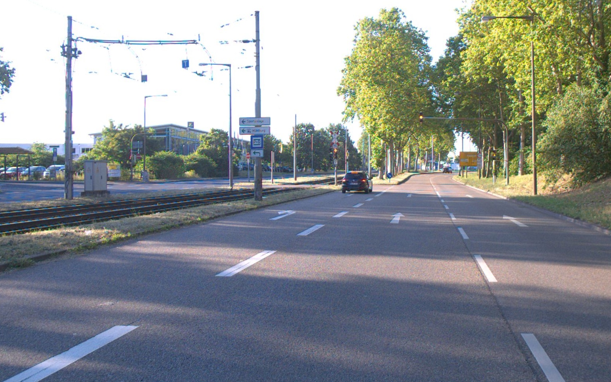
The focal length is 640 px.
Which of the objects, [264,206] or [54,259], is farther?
[264,206]

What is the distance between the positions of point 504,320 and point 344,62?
72.4m

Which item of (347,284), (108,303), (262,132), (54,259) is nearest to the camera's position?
(108,303)

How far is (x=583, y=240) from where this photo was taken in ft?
47.7

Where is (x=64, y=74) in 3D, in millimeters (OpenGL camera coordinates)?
(-11014, 5079, -29627)

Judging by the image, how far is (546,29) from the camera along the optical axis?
35.1 m

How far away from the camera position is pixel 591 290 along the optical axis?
8167mm

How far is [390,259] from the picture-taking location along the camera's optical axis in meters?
11.1

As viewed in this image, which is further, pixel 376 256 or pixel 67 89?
pixel 67 89

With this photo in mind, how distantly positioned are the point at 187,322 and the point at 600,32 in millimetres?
36349

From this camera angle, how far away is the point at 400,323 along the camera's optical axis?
645 centimetres

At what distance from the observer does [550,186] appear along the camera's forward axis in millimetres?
35805

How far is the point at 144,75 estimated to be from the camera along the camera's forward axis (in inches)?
1237

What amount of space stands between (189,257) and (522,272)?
17.8 ft

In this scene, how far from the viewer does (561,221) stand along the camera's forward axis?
64.4 ft

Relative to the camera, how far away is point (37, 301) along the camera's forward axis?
7489 millimetres

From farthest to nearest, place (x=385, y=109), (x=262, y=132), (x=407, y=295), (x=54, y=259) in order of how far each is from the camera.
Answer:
(x=385, y=109) > (x=262, y=132) > (x=54, y=259) > (x=407, y=295)

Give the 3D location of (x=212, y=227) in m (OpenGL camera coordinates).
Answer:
(-2.42, -0.90, -16.76)

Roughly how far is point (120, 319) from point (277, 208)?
60.2 ft

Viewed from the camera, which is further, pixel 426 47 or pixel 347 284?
pixel 426 47

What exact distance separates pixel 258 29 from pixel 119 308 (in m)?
22.8

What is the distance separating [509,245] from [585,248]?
149 cm

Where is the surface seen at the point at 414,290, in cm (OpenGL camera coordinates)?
(140, -122, -827)
